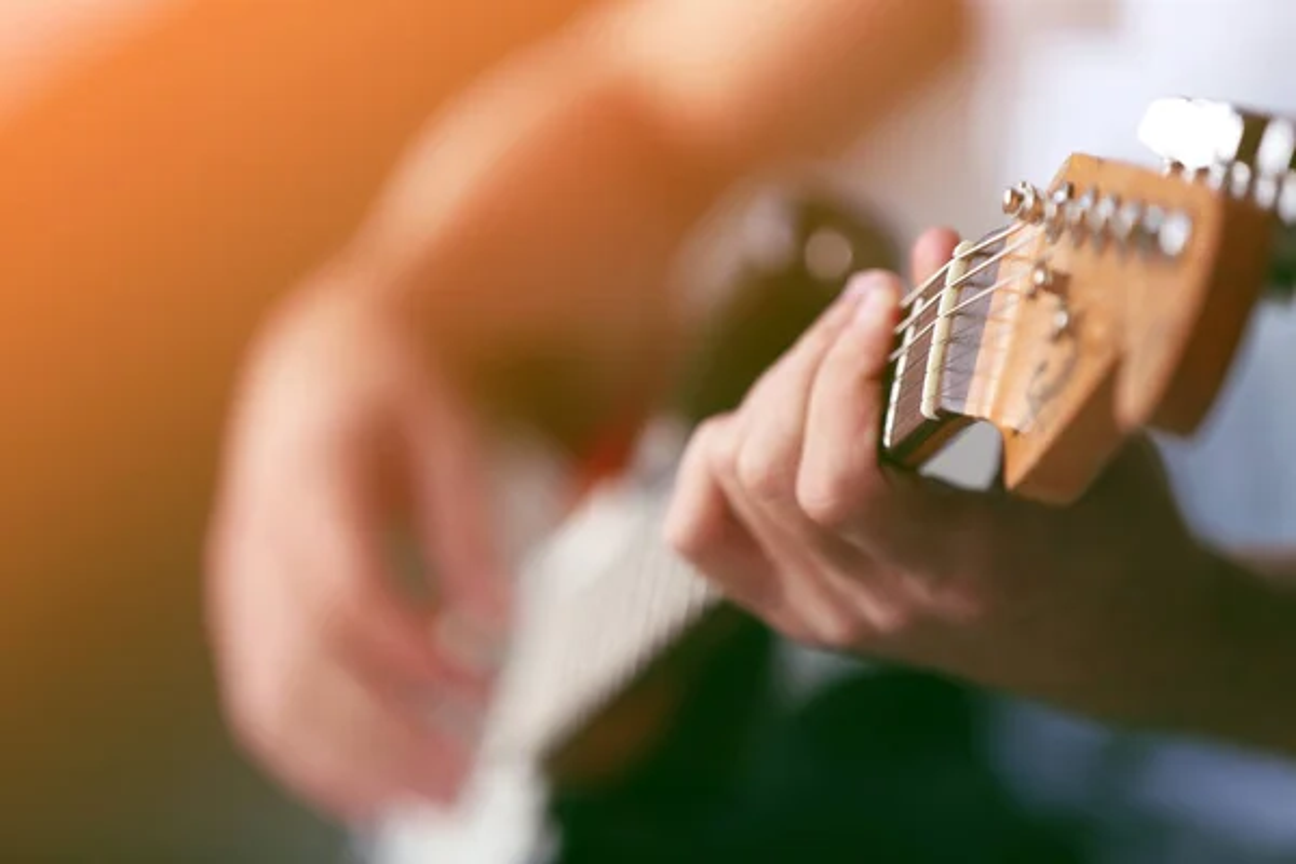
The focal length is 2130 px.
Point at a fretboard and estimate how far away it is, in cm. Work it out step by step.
Location: (595, 616)
Edges: (510, 757), (672, 463)
Size in pixels = √((672 − 510)² + (757 − 463)²) = 336 px
Actual size ≈ 17.1 cm
Depth = focal length × actual size / size in pixels = 2130 × 17.1 / 336 = 108.4 cm
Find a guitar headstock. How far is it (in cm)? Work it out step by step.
Location: (1083, 320)
Edges: (888, 446), (1264, 204)
Size in pixels = √((1264 − 888)² + (446 − 204)²) = 447 px
Actual size ≈ 12.9 cm
Depth = focal length × actual size / size in pixels = 2130 × 12.9 / 447 = 61.5 cm
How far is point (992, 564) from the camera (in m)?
0.70
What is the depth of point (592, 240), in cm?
127.6
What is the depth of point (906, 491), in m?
0.68
